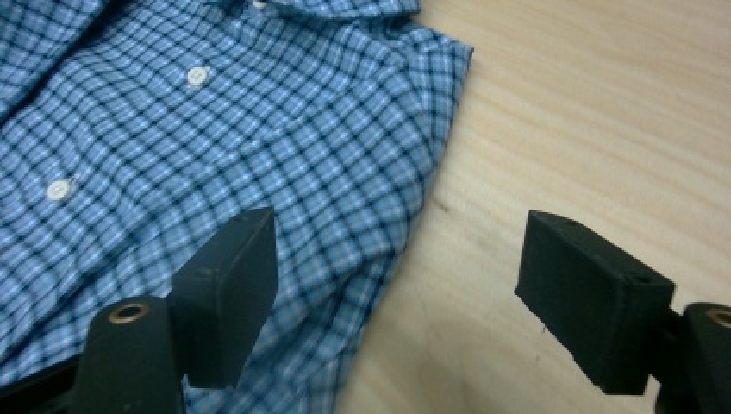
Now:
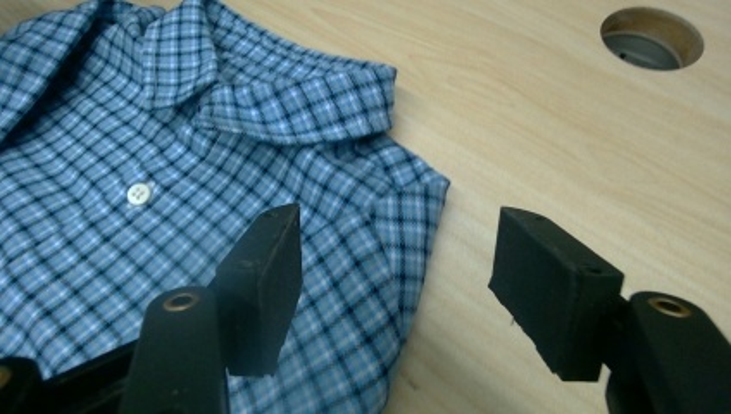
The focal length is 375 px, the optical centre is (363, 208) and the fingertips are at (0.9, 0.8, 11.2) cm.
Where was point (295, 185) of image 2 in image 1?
[335, 59]
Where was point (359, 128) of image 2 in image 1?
[391, 6]
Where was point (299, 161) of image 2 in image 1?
[338, 37]
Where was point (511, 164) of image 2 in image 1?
[529, 41]
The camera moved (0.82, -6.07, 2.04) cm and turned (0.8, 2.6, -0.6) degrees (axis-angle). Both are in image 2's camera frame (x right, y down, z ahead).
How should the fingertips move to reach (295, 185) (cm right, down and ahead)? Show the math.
Same point in image 1: (335, 59)
Lens distortion: small
Without the rotation = (335, 59) rotated by (-0.8, -2.6, 0.6) degrees = (320, 64)
Parallax in y = 64 - 185 = -121 px
Pixels from centre = 64 - 208 = -144 px
Depth = (focal length * move down - pixels from centre * move ahead) / parallax = (375 * (-6.07) - (-144) * 2.04) / (-121) = (-2276.25 - (-293.76)) / (-121) = -1982.49 / (-121) = 16.4 cm
Right of the camera = (x - centre x) * depth / focal length = (295 - 363) * 16.4 / 375 = -3.0 cm
Down from the camera = (y - centre y) * depth / focal length = (185 - 208) * 16.4 / 375 = -1.0 cm
From the fingertips = (right, down, depth) - fingertips = (-3.0, -1.0, 16.4) - (0.9, 0.8, 11.2) = (-3.9, -1.8, 5.2) cm
If I closed now, would that point be between the fingertips? no
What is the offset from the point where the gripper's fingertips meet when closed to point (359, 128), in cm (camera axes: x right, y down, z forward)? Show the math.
Same point in image 1: (391, 6)
Lens distortion: small
Without the rotation = (391, 6) rotated by (-0.8, -2.6, 0.6) degrees = (376, 13)
Parallax in y = 13 - 128 = -115 px
Pixels from centre = 13 - 208 = -195 px
Depth = (focal length * move down - pixels from centre * move ahead) / parallax = (375 * (-6.07) - (-195) * 2.04) / (-115) = (-2276.25 - (-397.8)) / (-115) = -1878.45 / (-115) = 16.3 cm
Right of the camera = (x - centre x) * depth / focal length = (359 - 363) * 16.3 / 375 = -0.2 cm
Down from the camera = (y - centre y) * depth / focal length = (128 - 208) * 16.3 / 375 = -3.5 cm
From the fingertips = (right, down, depth) - fingertips = (-0.2, -3.5, 16.3) - (0.9, 0.8, 11.2) = (-1.1, -4.3, 5.1) cm
If I closed now, would that point be between the fingertips? no
